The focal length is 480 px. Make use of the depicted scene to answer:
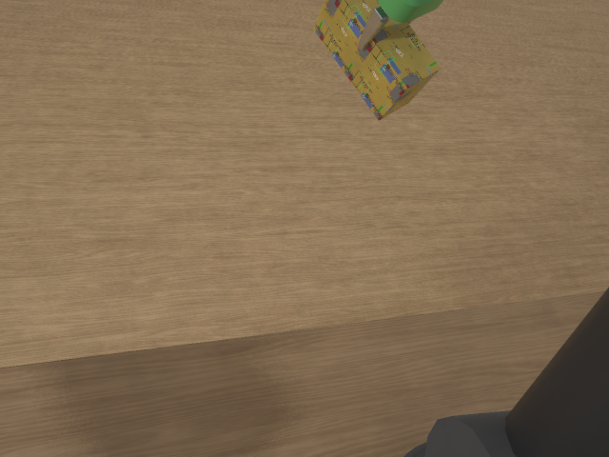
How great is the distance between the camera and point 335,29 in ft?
2.116

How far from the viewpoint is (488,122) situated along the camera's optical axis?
270.0cm

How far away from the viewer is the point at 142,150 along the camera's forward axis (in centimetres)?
201.1

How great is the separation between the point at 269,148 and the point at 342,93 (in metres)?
0.650

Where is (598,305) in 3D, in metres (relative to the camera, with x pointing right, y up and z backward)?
(0.159, -0.042, -0.260)

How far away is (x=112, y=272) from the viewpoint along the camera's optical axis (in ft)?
5.293

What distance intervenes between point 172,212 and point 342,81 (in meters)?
1.331

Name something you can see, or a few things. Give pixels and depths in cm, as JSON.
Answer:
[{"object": "box", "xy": [380, 60], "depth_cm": 60.5}]

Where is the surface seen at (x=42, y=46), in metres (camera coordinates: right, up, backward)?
(-1.259, 0.875, -2.336)

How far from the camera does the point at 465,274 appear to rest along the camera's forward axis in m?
1.920

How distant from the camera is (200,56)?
254.9 centimetres

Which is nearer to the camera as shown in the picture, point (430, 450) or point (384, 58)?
point (430, 450)

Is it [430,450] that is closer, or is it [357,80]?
[430,450]

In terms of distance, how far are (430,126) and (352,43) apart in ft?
6.703

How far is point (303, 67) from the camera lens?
268.5cm

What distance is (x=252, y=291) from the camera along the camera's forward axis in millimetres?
1672

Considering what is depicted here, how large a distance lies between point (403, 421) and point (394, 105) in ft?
1.279

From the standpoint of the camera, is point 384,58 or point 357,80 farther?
point 357,80
